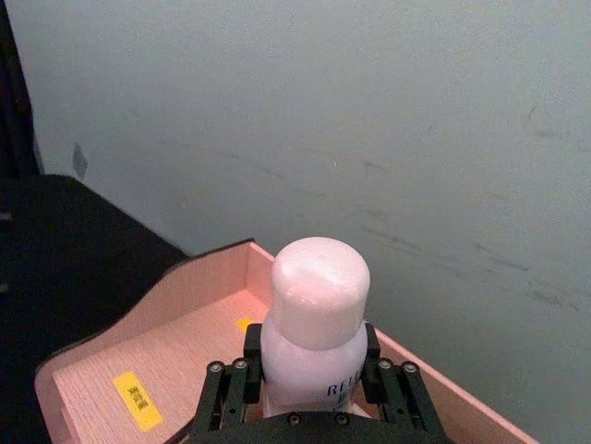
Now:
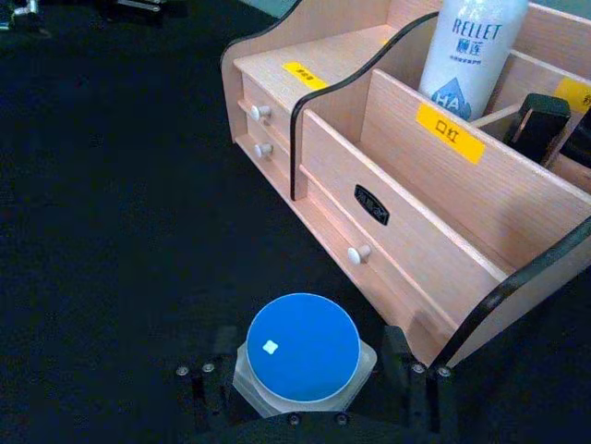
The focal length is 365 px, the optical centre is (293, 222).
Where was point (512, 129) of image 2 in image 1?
out of view
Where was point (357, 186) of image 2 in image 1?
out of view
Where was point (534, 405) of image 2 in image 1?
out of view
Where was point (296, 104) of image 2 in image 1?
out of view
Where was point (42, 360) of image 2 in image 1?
out of view
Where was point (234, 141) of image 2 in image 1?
out of view
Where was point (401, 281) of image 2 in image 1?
out of view
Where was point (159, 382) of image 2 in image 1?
out of view
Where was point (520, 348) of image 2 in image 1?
out of view
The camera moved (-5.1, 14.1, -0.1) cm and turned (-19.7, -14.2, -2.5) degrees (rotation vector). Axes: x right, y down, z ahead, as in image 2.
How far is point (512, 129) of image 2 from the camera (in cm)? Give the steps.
Same point in image 1: out of view, so can't triangulate
Estimated depth ≈ 20.2 cm
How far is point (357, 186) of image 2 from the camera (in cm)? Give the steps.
Same point in image 1: out of view, so can't triangulate
Estimated depth ≈ 21.7 cm
